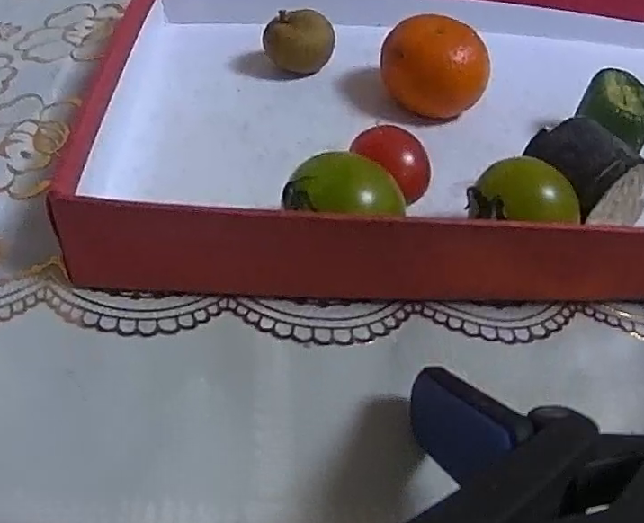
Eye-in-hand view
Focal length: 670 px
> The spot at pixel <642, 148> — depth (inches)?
10.2 inches
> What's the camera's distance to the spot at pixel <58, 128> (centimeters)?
24.0 centimeters
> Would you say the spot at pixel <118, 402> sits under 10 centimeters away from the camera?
no
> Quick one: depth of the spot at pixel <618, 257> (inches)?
6.9 inches
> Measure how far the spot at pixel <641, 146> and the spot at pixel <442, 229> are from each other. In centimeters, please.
12.5 centimeters
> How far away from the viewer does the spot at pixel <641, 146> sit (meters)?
0.239 meters
